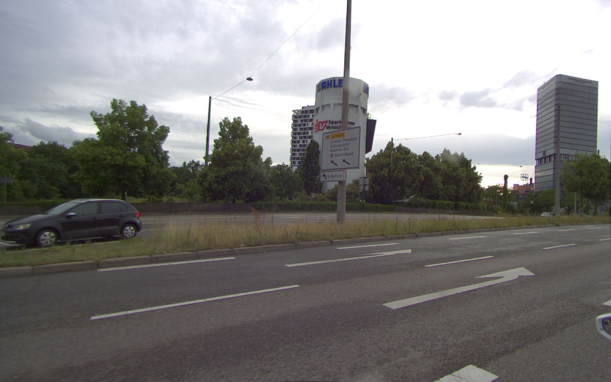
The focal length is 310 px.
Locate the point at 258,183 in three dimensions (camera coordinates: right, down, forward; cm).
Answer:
(-529, -105, 3351)

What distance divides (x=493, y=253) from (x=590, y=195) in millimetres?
54797

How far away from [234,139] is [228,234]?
2364 centimetres

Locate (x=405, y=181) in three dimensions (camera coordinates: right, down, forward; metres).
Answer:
(16.18, -1.91, 52.07)

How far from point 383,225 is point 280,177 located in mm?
62568

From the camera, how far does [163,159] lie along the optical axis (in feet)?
98.2

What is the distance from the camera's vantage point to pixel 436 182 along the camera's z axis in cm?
5536

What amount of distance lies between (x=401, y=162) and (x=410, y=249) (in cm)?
4138

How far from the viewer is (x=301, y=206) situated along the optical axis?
118 feet

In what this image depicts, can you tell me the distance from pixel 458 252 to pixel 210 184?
2568 cm

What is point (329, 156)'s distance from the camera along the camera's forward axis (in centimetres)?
1472

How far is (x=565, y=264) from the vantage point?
282 inches

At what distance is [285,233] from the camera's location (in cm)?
1061

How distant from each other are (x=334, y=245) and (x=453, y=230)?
29.6 ft

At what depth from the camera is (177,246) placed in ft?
28.2

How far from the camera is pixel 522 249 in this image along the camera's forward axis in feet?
30.9

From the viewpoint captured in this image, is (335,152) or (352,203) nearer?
(335,152)

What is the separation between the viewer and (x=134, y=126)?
89.8 feet

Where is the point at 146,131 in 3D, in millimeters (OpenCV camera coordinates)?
(-14130, -5242, 27524)

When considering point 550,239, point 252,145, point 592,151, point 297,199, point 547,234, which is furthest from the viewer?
point 592,151

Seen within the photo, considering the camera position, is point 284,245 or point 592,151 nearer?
point 284,245

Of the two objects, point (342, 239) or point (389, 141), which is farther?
point (389, 141)

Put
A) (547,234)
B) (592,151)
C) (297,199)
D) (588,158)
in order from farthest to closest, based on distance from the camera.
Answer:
(592,151) → (588,158) → (297,199) → (547,234)
